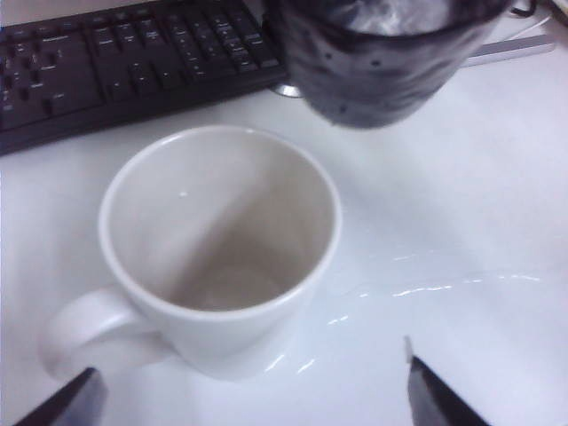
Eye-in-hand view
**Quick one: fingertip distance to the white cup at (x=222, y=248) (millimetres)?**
140 millimetres

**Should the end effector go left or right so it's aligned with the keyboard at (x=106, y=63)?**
left

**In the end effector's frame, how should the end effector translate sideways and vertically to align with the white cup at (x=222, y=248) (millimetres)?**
32 millimetres left, then 50 millimetres down

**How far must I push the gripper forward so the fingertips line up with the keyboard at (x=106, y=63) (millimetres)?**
280 millimetres

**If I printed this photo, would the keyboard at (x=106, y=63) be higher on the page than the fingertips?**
yes

